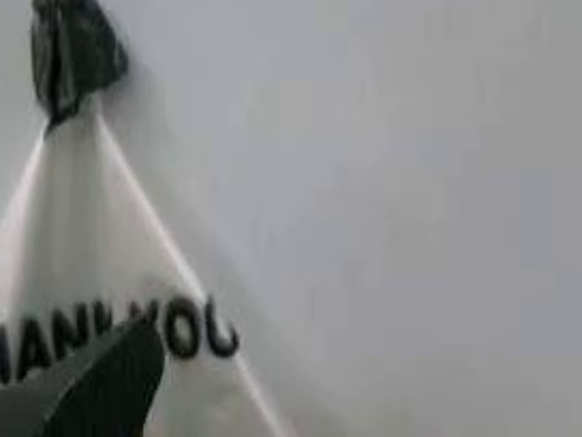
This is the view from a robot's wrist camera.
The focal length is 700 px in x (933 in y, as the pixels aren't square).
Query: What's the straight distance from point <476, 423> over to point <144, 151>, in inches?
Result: 11.3
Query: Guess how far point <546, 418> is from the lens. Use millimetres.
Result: 514
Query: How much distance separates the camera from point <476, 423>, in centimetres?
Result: 51.8
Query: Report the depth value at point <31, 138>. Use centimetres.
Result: 52.1
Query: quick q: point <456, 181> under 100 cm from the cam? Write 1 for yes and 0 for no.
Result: 1
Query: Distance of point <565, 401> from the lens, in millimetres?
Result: 512
